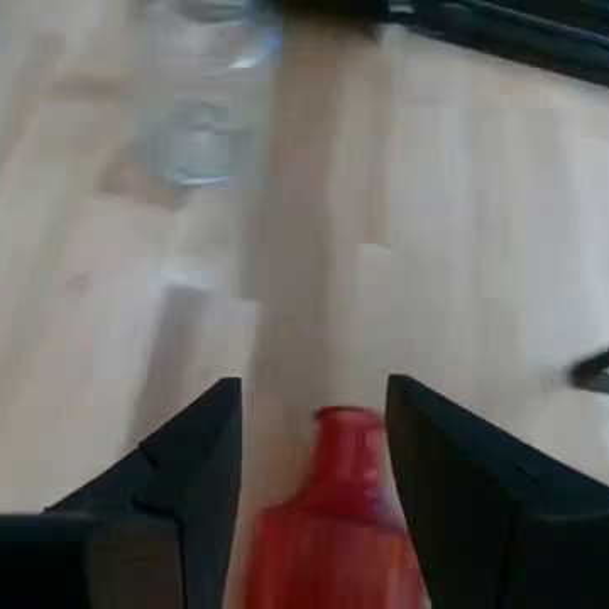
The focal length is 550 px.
The lateral move that lines the hand up with the red vase is 13 millimeters right.
To point straight at the red vase, the robot's hand shifts in its camera picture down.
